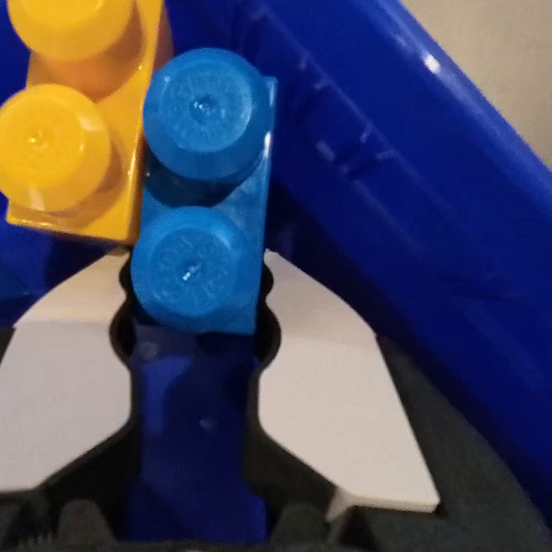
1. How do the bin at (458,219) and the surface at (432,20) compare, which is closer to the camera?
The bin at (458,219)
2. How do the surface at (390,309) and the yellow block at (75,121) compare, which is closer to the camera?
The yellow block at (75,121)
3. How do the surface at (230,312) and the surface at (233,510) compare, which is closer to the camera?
The surface at (230,312)
